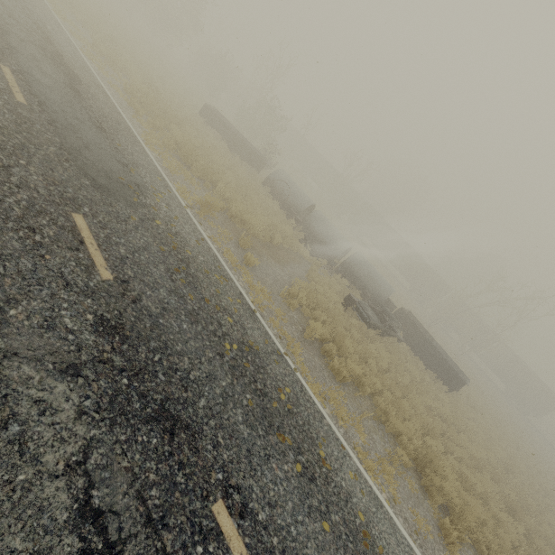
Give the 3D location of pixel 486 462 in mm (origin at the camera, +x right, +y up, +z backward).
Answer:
(9607, -8473, -13236)

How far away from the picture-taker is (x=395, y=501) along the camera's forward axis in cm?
638

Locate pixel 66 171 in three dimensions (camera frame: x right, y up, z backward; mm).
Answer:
(-4159, 2103, -5708)

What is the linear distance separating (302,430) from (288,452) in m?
0.76

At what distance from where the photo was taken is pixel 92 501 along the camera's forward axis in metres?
2.71

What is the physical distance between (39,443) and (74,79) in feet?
36.3

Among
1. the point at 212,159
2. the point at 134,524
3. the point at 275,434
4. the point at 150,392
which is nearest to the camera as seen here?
the point at 134,524

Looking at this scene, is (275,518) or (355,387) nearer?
(275,518)

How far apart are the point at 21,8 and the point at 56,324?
13.5 metres

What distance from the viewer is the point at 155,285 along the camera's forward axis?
5.30 m

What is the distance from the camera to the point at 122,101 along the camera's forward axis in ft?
38.9

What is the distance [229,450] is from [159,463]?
1.06 metres

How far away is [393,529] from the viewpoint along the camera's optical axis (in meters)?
5.55

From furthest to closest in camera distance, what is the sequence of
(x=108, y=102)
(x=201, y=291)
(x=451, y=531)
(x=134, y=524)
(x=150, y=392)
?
(x=108, y=102), (x=451, y=531), (x=201, y=291), (x=150, y=392), (x=134, y=524)

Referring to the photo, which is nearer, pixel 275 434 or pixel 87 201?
pixel 275 434

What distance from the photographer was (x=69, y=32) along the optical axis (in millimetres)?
12938

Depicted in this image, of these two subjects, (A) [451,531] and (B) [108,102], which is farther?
(B) [108,102]

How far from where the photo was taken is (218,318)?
605 cm

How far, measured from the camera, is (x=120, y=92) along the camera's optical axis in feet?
39.9

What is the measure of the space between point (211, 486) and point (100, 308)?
2.79m

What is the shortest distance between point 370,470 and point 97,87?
14.6 metres

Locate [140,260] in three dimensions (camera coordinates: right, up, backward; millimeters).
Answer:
(-2589, 328, -5476)
